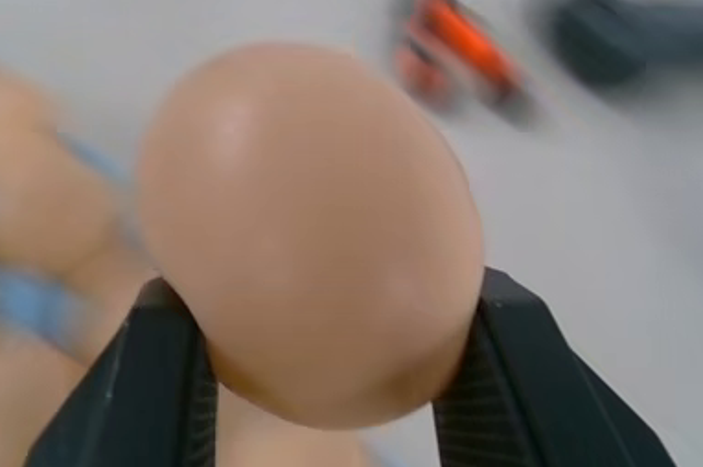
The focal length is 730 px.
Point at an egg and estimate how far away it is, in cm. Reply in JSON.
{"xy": [306, 210], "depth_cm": 7.3}
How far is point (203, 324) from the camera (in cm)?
7.6
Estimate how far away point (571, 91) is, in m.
0.372
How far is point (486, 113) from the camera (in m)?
0.347
